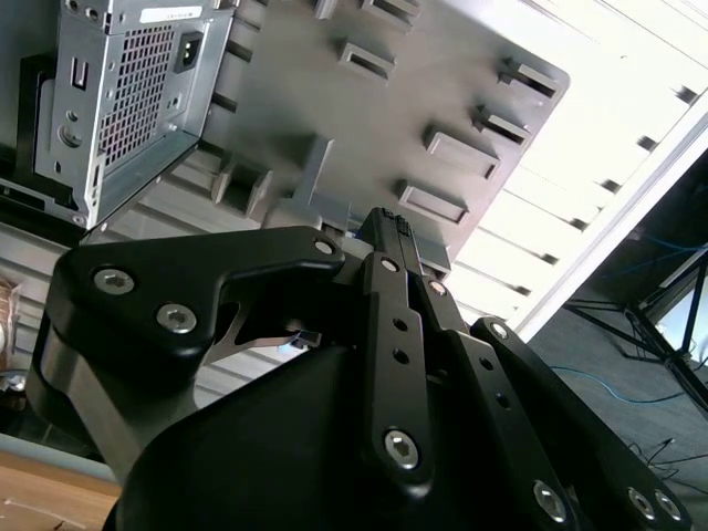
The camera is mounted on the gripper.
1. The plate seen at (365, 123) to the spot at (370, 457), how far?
0.303 m
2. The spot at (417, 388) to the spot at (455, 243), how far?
0.320 m
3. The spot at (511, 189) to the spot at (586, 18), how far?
0.129 m
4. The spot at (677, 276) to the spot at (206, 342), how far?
1.456 m
